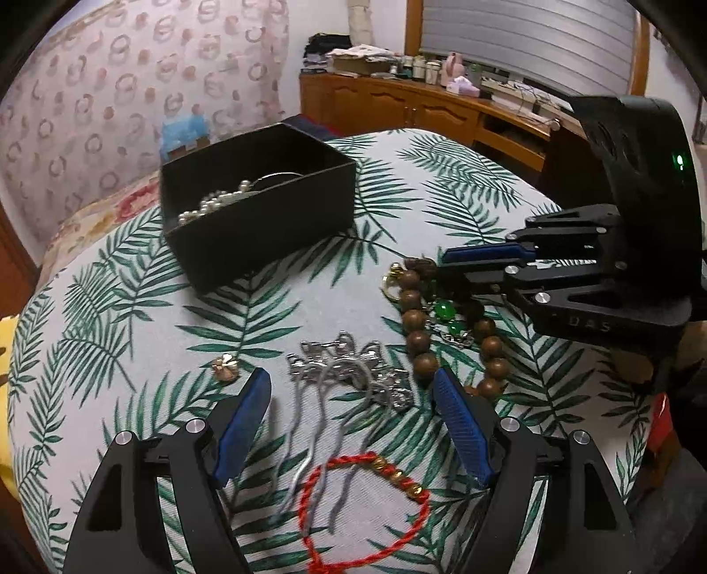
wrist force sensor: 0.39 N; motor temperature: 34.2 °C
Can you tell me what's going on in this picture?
A robot gripper is in front of a table with a leaf-patterned cloth holding several pieces of jewelry and a black box, while another gripper on the right is by a brown beaded bracelet.
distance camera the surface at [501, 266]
13.4cm
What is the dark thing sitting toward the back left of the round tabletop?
It is an open black box with a string of pearl-like beads in it.
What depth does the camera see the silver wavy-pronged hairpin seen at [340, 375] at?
13.5cm
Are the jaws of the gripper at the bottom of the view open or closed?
The gripper at the bottom is open, with a wide gap between its blue pads.
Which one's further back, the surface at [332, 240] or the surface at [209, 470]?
the surface at [332, 240]
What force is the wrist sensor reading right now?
The wrist force sensor reads 0.39 N.
